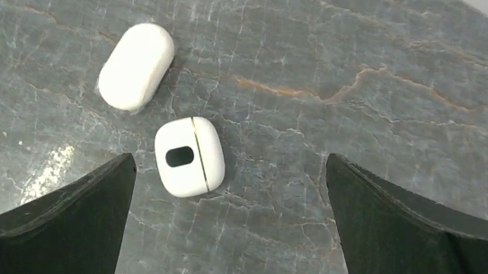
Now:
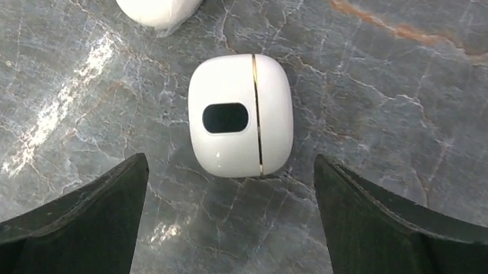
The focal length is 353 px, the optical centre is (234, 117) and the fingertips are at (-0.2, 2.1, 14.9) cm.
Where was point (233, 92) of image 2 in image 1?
[182, 140]
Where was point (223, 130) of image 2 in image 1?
[179, 164]
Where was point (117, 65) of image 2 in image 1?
[104, 138]
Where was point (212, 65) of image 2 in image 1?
[167, 126]
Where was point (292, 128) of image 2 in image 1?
[223, 158]
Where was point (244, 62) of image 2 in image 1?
[186, 121]
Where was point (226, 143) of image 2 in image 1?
[182, 172]
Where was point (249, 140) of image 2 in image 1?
[196, 169]
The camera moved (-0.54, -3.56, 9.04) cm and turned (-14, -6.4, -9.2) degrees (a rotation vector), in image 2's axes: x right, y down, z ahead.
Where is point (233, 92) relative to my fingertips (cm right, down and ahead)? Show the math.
Match in image 1: (182, 140)
Lens distortion: small
Corrected for the turn = (182, 140) rotated by (14, 6.4, 9.2) degrees = (225, 48)
Shift in y = 48 - 92 = -44 px
Pixels from centre = 48 - 117 = -69 px
Depth = (focal length · move down - pixels from centre · move ahead) / shift = (353 · (-3.56) - (-69) · 9.04) / (-44) = (-1256.68 - (-623.76)) / (-44) = -632.92 / (-44) = 14.4 cm
Right of the camera = (x - centre x) · depth / focal length = (233 - 234) · 14.4 / 353 = 0.0 cm
Down from the camera = (y - centre y) · depth / focal length = (92 - 117) · 14.4 / 353 = -1.0 cm
Offset = (right, down, depth) - fingertips = (0.0, -1.0, 14.4) - (-0.2, 2.1, 14.9) = (0.2, -3.1, -0.5) cm
Would closing now pinch that exact spot? no
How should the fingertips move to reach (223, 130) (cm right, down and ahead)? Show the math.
Match in image 1: (179, 164)
Lens distortion: small
Corrected for the turn = (179, 164) rotated by (14, 6.4, 9.2) degrees = (219, 71)
Shift in y = 71 - 130 = -59 px
Pixels from centre = 71 - 117 = -46 px
Depth = (focal length · move down - pixels from centre · move ahead) / shift = (353 · (-3.56) - (-46) · 9.04) / (-59) = (-1256.68 - (-415.84)) / (-59) = -840.84 / (-59) = 14.3 cm
Right of the camera = (x - centre x) · depth / focal length = (223 - 234) · 14.3 / 353 = -0.4 cm
Down from the camera = (y - centre y) · depth / focal length = (130 - 117) · 14.3 / 353 = 0.5 cm
Offset = (right, down, depth) - fingertips = (-0.4, 0.5, 14.3) - (-0.2, 2.1, 14.9) = (-0.2, -1.6, -0.6) cm
Would closing now pinch that exact spot? maybe
